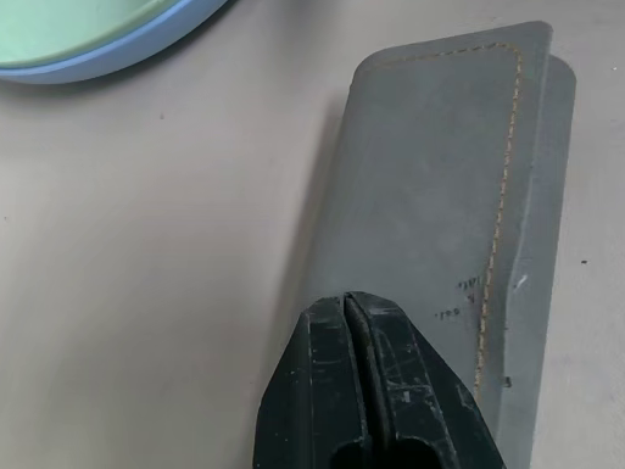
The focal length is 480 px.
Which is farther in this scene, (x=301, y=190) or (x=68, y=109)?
(x=68, y=109)

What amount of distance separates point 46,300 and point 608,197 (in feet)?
0.561

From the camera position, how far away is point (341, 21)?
6.61 inches

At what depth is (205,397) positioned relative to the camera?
0.424ft

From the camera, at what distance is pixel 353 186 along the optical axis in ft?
0.387

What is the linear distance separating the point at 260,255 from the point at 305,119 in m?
0.047

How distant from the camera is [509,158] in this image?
104 millimetres

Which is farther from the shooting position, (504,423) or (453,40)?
(453,40)

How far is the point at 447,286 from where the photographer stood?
0.096 metres

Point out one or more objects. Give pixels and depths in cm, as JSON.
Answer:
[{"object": "light blue plate", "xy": [104, 54], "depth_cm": 16.2}]

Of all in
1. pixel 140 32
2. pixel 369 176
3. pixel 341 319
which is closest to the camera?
pixel 341 319

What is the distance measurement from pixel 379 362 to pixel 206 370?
0.077 meters

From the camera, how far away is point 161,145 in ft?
0.557

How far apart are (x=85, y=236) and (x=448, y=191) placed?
12.3 centimetres

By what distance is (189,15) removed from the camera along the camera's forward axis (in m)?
0.167

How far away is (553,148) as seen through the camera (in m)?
0.124

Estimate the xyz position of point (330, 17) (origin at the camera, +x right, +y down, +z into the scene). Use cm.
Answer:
(0.6, -7.5, 17.0)

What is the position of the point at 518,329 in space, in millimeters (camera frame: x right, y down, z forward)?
(44, 21, 104)
